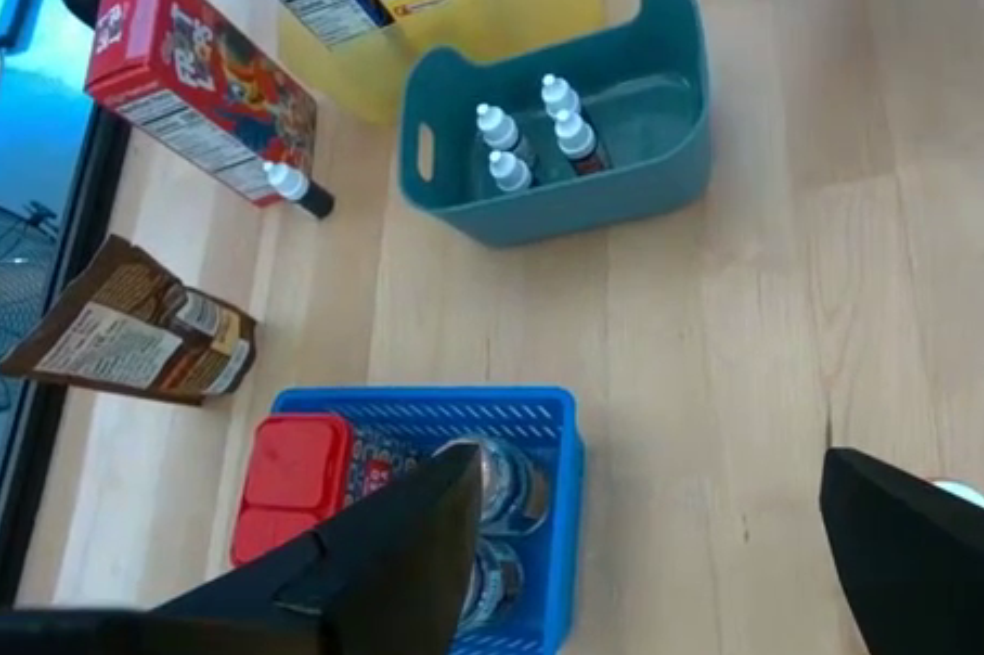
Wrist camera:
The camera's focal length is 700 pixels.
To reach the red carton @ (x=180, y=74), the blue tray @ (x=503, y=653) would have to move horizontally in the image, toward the left.
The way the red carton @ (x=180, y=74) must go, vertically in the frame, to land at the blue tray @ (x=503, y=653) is down.
